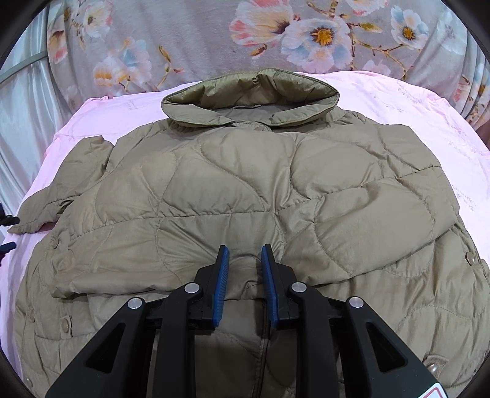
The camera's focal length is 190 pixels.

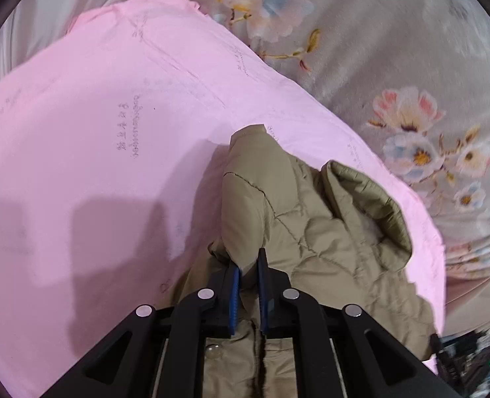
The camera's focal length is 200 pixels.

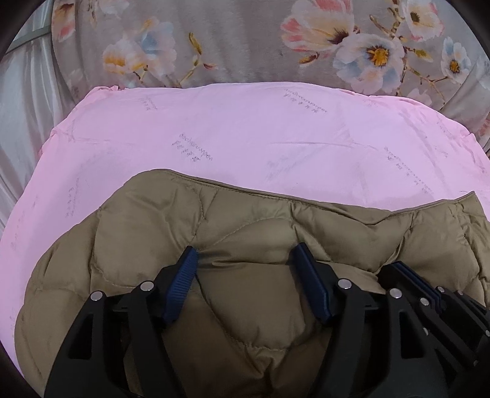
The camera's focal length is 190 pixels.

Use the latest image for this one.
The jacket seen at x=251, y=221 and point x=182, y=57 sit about 48.6cm from each other.
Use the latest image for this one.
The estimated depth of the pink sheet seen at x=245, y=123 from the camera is 30.0cm.
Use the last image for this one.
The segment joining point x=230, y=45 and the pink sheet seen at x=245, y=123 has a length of 24.6cm.
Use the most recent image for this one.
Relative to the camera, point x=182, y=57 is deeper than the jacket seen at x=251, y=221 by 24.9cm.
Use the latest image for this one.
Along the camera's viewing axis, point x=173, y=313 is 6.8cm out.
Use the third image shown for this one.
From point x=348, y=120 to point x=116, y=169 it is 40.5cm.
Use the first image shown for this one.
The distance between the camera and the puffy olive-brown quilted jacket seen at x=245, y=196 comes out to 13.9cm.
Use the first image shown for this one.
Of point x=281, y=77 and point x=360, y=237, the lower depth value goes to point x=360, y=237.
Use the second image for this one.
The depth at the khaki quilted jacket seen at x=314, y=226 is 22.0cm.
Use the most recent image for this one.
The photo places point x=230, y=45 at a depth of 34.0cm.
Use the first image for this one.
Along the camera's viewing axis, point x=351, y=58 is 37.8cm out.
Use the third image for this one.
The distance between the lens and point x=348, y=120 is 28.4cm.
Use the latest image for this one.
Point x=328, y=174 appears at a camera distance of 21.9cm.
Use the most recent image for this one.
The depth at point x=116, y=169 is 24.6cm.
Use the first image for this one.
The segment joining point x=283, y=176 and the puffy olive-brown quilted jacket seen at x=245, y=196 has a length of 3.4cm.
